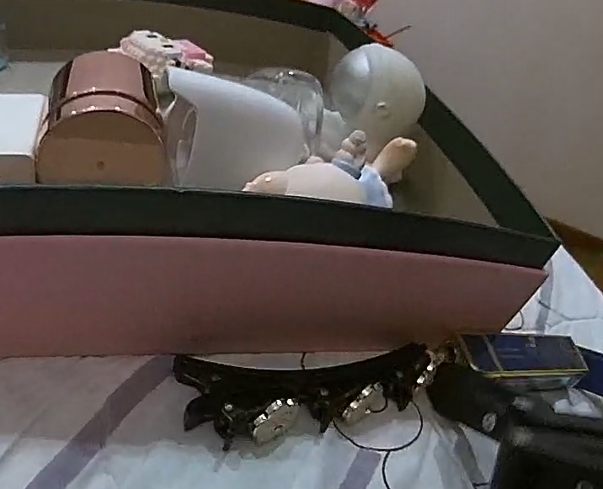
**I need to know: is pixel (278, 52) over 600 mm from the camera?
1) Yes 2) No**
2)

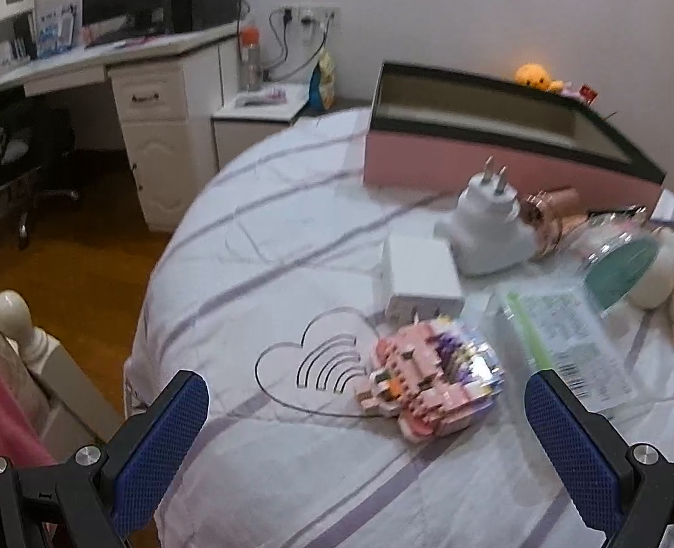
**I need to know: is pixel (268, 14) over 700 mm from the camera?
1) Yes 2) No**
1)

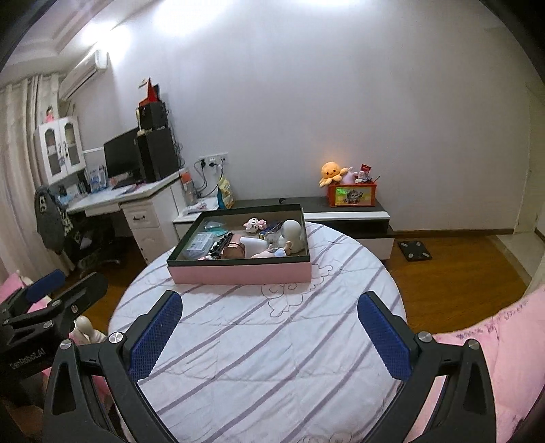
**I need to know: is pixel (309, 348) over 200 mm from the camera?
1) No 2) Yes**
2)

